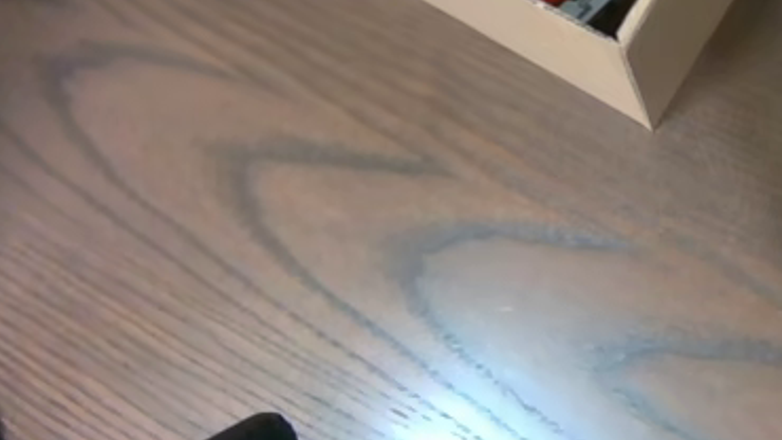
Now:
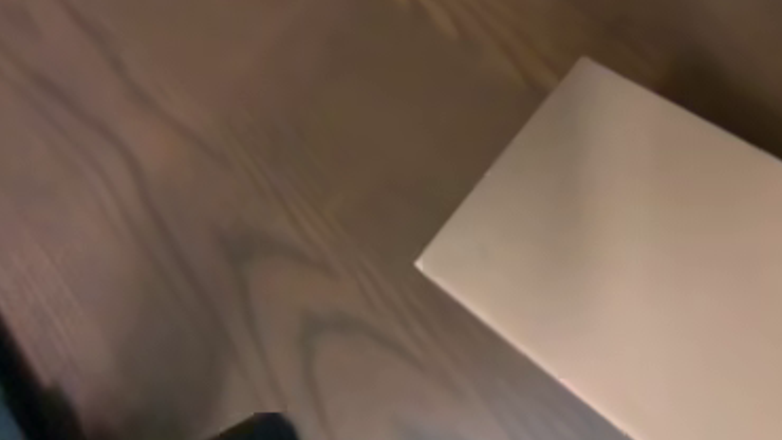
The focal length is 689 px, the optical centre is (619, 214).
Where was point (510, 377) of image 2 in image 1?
[331, 48]
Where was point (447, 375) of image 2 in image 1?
[251, 71]
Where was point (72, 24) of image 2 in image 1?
out of view
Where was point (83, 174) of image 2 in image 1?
out of view
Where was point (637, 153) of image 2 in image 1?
out of view
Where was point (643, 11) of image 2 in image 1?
out of view
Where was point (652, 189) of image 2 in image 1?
out of view
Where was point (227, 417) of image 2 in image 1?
out of view
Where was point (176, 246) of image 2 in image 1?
out of view
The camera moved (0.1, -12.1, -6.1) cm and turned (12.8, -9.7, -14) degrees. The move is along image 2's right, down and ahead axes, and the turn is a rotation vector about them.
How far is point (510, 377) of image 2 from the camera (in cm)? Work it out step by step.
In image 1: (331, 48)
Lens distortion: small
Corrected for the turn = (331, 48) rotated by (-12.8, 9.7, 14) degrees = (493, 163)
Parallax in y = 163 - 377 = -214 px
Pixels from centre = 163 - 214 = -51 px
Depth = (focal length × move down - pixels from centre × move ahead) / parallax = (689 × (-12.1) - (-51) × (-6.1)) / (-214) = (-8336.9 - 311.1) / (-214) = -8648 / (-214) = 40.4 cm
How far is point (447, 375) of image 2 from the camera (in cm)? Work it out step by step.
In image 1: (251, 71)
Lens distortion: small
Corrected for the turn = (251, 71) rotated by (-12.8, 9.7, 14) degrees = (420, 167)
Parallax in y = 167 - 375 = -208 px
Pixels from centre = 167 - 214 = -47 px
Depth = (focal length × move down - pixels from centre × move ahead) / parallax = (689 × (-12.1) - (-47) × (-6.1)) / (-208) = (-8336.9 - 286.7) / (-208) = -8623.6 / (-208) = 41.5 cm
